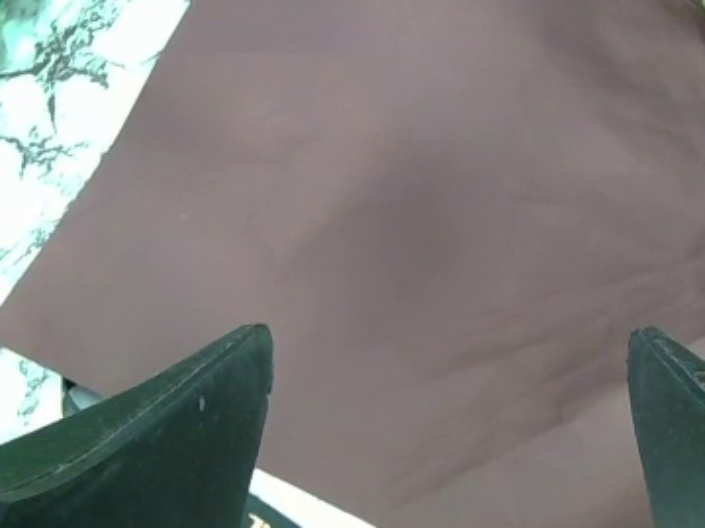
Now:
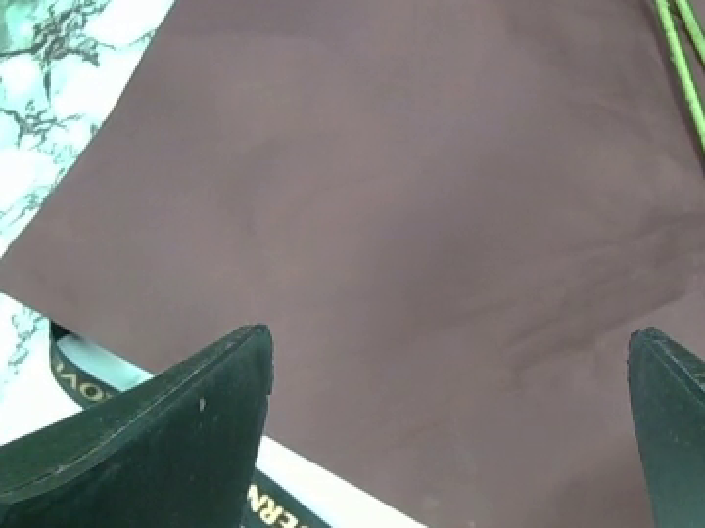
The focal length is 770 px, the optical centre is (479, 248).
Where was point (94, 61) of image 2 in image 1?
[103, 82]
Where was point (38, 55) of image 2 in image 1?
[40, 76]
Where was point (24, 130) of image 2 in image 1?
[28, 159]
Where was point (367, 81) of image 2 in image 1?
[398, 99]
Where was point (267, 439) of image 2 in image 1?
[296, 487]
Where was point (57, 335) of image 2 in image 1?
[69, 386]
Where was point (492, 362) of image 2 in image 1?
[535, 398]
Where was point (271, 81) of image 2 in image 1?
[295, 100]
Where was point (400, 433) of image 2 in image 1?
[439, 475]
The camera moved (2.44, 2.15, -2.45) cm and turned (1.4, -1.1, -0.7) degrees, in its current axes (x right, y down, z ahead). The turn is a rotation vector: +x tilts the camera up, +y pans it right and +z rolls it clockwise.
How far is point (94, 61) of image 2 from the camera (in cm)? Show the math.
In image 1: (103, 82)
Lens distortion: small
With the camera's turn undone = (103, 82) rotated by (-1.4, 1.1, 0.7) degrees = (125, 99)
Shift in y = 99 − 61 = 38 px
Pixels from centre = 99 − 248 = -149 px
Depth = (focal length × move down − pixels from centre × move ahead) ÷ shift = (770 × 2.15 − (-149) × (-2.45)) ÷ 38 = (1655.5 − 365.05) ÷ 38 = 1290.45 ÷ 38 = 34.0 cm
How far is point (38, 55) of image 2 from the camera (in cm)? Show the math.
In image 1: (40, 76)
Lens distortion: small
With the camera's turn undone = (40, 76) rotated by (-1.4, 1.1, 0.7) degrees = (64, 92)
Shift in y = 92 − 55 = 37 px
Pixels from centre = 92 − 248 = -156 px
Depth = (focal length × move down − pixels from centre × move ahead) ÷ shift = (770 × 2.15 − (-156) × (-2.45)) ÷ 37 = (1655.5 − 382.2) ÷ 37 = 1273.3 ÷ 37 = 34.4 cm
